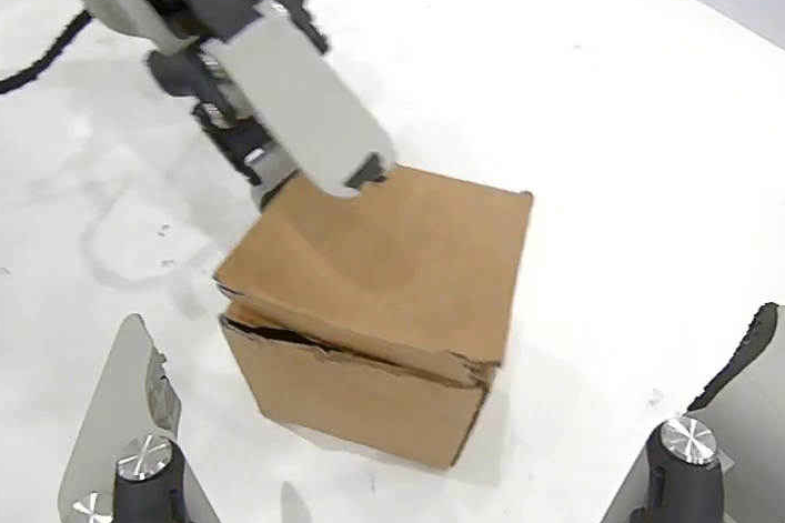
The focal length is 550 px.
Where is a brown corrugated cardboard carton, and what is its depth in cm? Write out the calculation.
Position in the image: (364, 321)
Edge pixels: (217, 272), (506, 335)
Apparent size = √((506 − 217)² + (335 − 272)²) = 296 px
Actual size ≈ 8.2 cm
Depth = focal length × actual size ÷ apparent size = 550 × 8.2 ÷ 296 = 15.2 cm
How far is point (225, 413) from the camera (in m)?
0.226
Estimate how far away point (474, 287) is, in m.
0.164
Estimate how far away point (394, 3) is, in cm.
39.6
